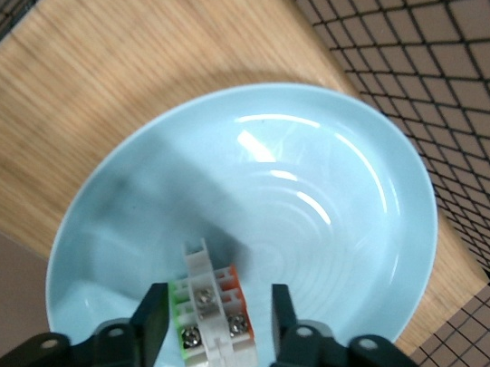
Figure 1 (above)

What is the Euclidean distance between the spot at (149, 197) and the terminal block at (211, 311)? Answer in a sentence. Taking depth into account, the spot at (149, 197) and the terminal block at (211, 311) are 0.054 m apart.
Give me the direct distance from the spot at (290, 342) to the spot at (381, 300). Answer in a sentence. Between the spot at (290, 342) and the spot at (381, 300), the distance is 0.111 m.
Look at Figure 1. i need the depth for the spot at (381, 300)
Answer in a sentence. The estimated depth of the spot at (381, 300) from the camera is 0.201 m.
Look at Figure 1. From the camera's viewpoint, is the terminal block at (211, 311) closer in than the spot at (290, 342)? no
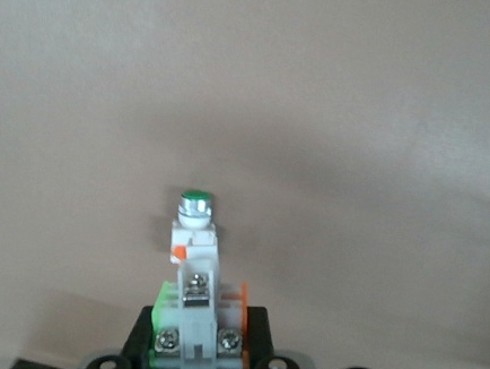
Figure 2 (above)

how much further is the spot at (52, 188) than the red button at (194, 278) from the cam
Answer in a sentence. The extra depth of the spot at (52, 188) over the red button at (194, 278) is 0.239 m.
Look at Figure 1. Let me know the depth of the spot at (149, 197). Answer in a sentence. The image puts the spot at (149, 197) at a depth of 0.149 m.
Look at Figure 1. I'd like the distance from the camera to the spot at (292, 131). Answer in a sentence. The estimated depth of the spot at (292, 131) from the camera is 0.153 m.
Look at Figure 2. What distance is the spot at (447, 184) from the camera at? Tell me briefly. The scene depth at the spot at (447, 184) is 0.423 m.
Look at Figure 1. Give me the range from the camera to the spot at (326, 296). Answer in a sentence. From the lens, the spot at (326, 296) is about 0.197 m away.
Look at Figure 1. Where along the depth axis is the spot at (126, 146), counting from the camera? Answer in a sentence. The distance from the camera to the spot at (126, 146) is 0.125 m.
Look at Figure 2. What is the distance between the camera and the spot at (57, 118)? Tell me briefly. The scene depth at the spot at (57, 118) is 0.364 m.
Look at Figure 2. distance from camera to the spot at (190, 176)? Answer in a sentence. The spot at (190, 176) lies at roughly 0.390 m from the camera.
